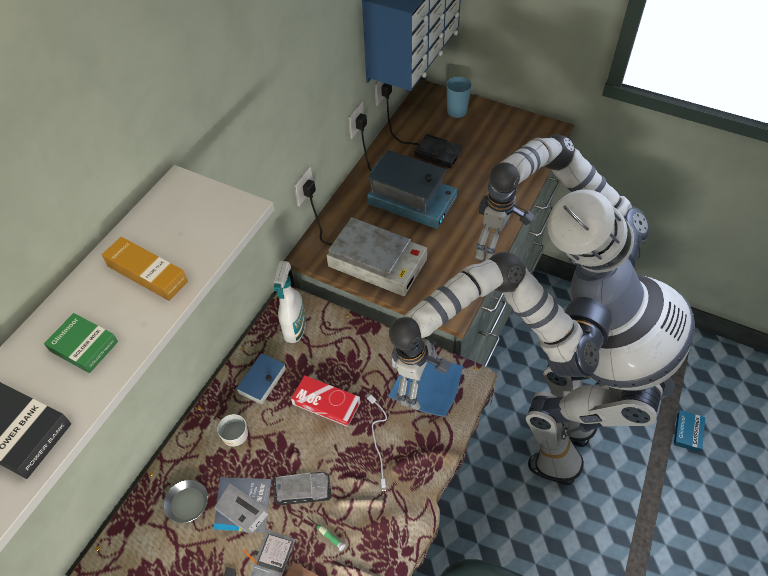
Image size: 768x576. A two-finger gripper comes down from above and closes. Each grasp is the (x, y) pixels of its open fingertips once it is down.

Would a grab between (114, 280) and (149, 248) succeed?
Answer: Yes

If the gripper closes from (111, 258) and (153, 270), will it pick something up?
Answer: No

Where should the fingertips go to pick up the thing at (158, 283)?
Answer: [[131, 290], [164, 257]]

